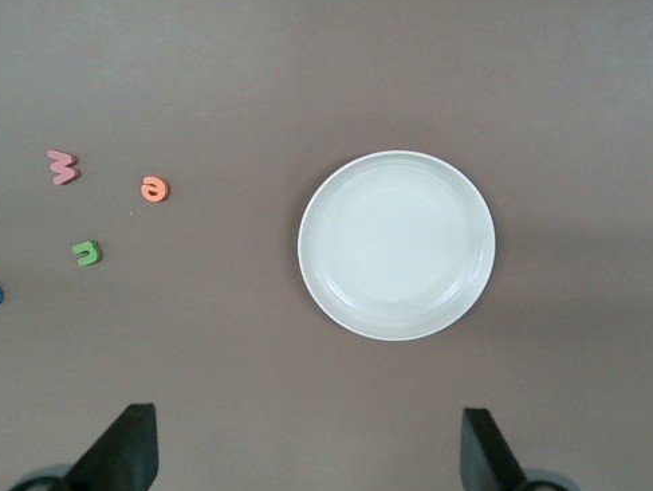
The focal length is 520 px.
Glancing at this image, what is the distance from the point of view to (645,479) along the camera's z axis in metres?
0.594

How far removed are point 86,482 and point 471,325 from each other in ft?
1.621

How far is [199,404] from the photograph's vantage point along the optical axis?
606 mm

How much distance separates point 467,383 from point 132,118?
1.496 ft

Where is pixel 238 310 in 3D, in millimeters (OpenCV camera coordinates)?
(-96, 71, 575)

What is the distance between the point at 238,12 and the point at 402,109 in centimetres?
18.5

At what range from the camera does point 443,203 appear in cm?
52.4

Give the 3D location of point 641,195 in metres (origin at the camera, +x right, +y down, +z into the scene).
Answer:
(0.324, -0.052, 0.516)

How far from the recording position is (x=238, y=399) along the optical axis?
1.973ft

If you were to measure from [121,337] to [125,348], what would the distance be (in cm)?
1.3

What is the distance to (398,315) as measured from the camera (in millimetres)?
554

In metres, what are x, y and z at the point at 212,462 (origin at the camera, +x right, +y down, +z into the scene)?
(-0.134, 0.256, 0.625)

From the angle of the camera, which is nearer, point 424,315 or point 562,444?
point 424,315

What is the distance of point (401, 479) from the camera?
61.5 centimetres

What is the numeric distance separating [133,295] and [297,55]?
0.311 meters

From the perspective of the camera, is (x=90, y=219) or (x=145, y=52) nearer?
(x=145, y=52)

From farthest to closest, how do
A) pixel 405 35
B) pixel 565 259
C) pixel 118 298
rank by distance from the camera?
pixel 118 298 → pixel 565 259 → pixel 405 35

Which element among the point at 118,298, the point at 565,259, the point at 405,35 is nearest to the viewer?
the point at 405,35

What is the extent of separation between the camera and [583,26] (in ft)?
1.573

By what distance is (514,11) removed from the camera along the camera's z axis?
481 mm

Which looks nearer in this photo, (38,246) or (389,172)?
(389,172)

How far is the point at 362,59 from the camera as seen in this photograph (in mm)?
501

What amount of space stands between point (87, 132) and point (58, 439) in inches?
14.36
